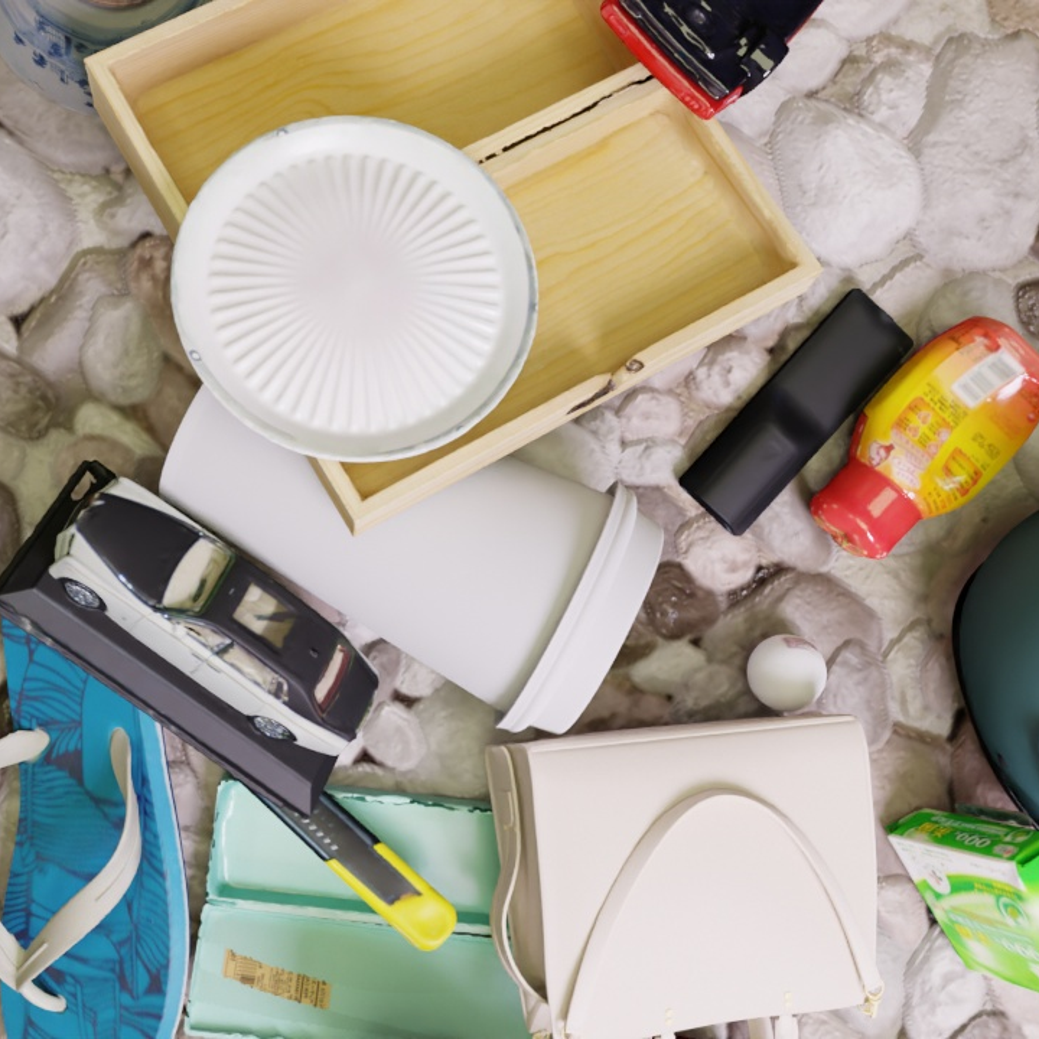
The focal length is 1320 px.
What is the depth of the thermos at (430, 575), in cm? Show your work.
Opposite edges: (158, 486), (639, 613)
Actual size across the view ≈ 24.1 cm
Apparent size = √((639 − 158)² + (613 − 486)²) = 497 px
Depth = focal length × actual size / apparent size = 1320 × 24.1 / 497 = 64.0 cm
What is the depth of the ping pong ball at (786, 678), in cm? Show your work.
Opposite edges: (745, 673), (827, 673)
Actual size across the view ≈ 4.3 cm
Apparent size = 827 − 745 = 82 px
Depth = focal length × actual size / apparent size = 1320 × 4.3 / 82 = 69.2 cm
